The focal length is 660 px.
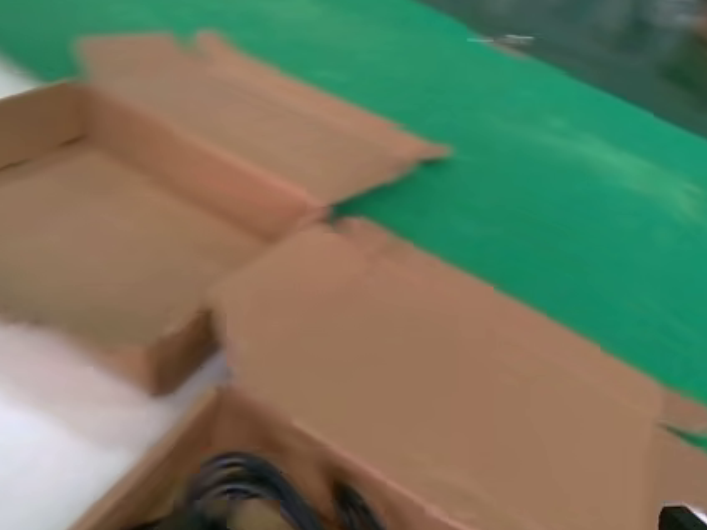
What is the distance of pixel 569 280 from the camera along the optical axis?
545 millimetres

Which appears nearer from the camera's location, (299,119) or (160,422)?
(160,422)

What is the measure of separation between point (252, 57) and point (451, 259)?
0.359 meters

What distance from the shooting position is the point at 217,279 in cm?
47.9

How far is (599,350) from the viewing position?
0.479m

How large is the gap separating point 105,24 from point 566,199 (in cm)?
52.8

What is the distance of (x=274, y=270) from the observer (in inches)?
16.21

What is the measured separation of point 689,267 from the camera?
1.965 feet

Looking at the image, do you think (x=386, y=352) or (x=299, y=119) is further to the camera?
(x=299, y=119)

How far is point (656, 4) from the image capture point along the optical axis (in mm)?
3837

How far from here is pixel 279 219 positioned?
1.678 feet

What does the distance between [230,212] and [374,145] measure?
0.177 m

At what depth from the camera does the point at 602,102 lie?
852 millimetres

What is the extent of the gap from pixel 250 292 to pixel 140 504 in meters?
0.130

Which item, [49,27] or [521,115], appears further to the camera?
[521,115]

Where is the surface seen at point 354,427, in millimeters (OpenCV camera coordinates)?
(1, 87, 351)

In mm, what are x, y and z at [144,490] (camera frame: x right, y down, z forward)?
(-98, 106, 311)

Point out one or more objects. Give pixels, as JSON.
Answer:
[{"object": "cables", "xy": [272, 529]}]
